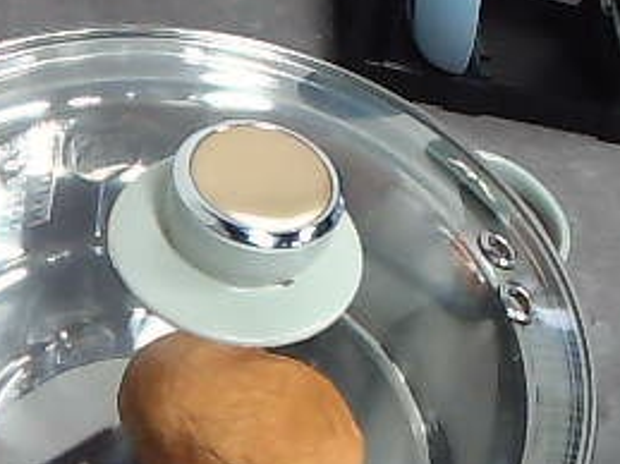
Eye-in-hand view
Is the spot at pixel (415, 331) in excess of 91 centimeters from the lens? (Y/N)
N
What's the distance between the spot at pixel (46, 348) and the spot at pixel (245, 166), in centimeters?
17.3 centimeters
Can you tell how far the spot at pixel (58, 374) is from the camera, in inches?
17.5 inches
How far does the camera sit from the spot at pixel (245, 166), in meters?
0.300 meters
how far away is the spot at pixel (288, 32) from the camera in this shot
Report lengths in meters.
0.665 meters
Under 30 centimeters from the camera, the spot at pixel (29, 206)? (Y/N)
N
